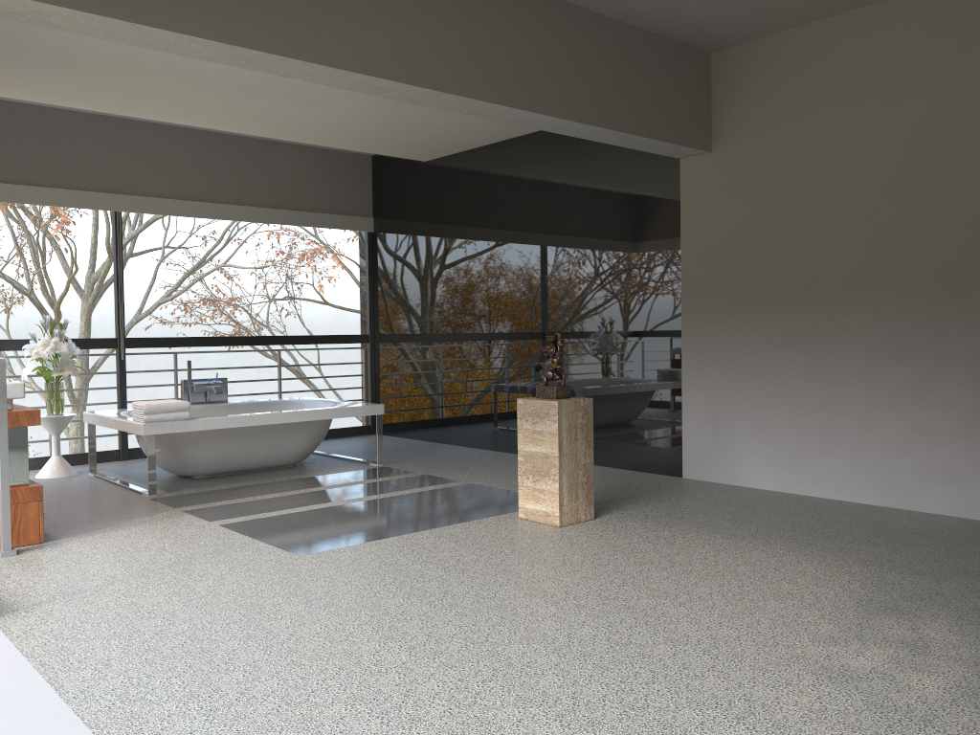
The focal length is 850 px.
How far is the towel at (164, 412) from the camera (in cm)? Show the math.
Opposite edges: (132, 412), (189, 409)
True span ≈ 40.0 cm
Span in pixels = √((189 − 132)² + (412 − 409)²) = 57 px
Distance = focal length × true span / span in pixels = 850 × 40.0 / 57 = 596.5 cm
